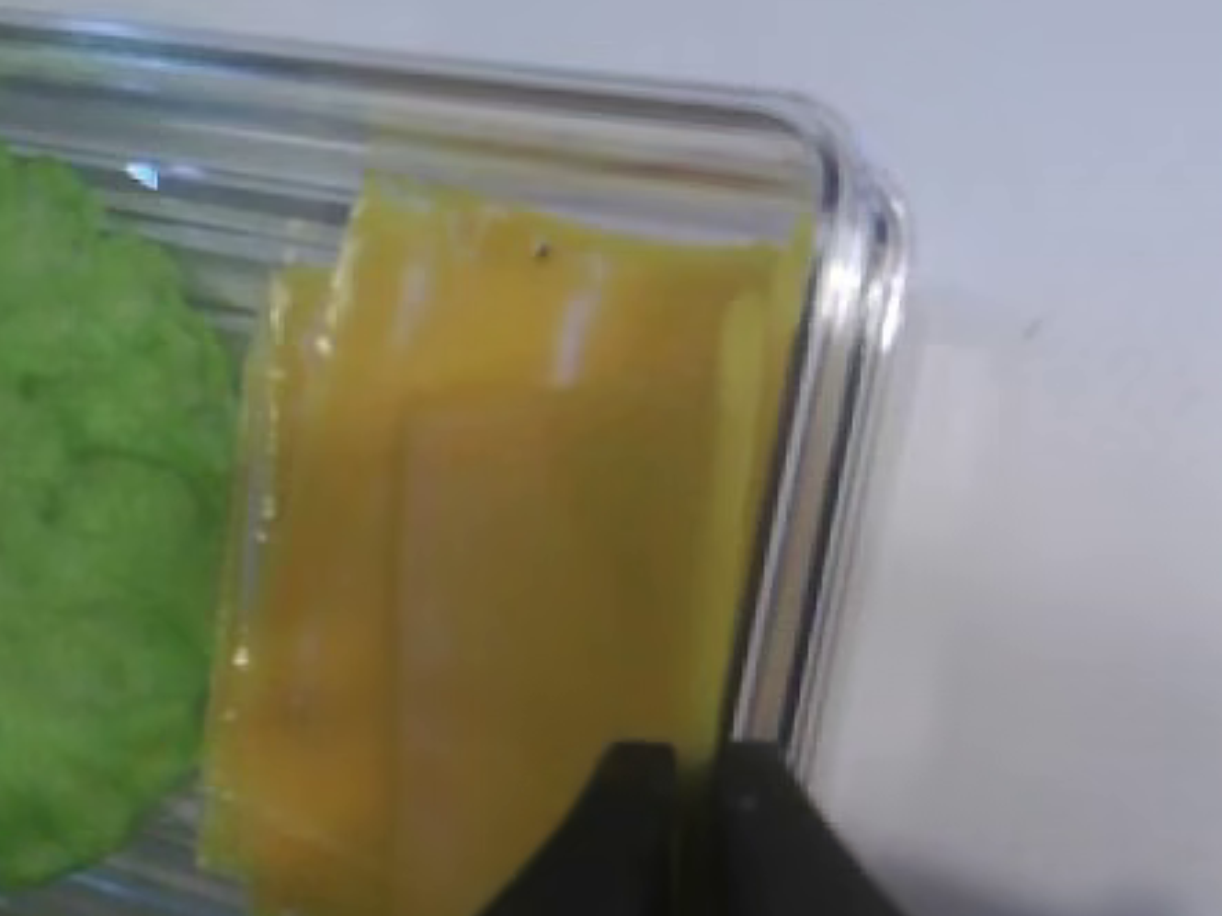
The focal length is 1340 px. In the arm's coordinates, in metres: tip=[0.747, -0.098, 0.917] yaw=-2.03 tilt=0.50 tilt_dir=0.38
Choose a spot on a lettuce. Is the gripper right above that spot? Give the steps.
Lettuce: pixel (17, 387)
Where the gripper would land: (885, 723)
Gap right in the picture ≈ -0.120 m
Gap up in the picture ≈ 0.047 m
Picture right, in the arm's axes = (cos(yaw), sin(yaw)) = (cos(-2.03), sin(-2.03)) = (-0.443, -0.896)
Picture up, in the arm's axes = (-sin(yaw), cos(yaw)) = (0.896, -0.443)
Move = gap right × picture right + gap up × picture up = -0.120 × (-0.443, -0.896) + 0.047 × (0.896, -0.443) = (0.095, 0.087) m
New position = tip + move = (0.747, -0.098) + (0.095, 0.087) = (0.842, -0.011) m
Length of the move = √(0.095² + 0.087²) = 0.129 m
Lined up (within 0.02 m)? 0.129 ≥ 0.02, so no
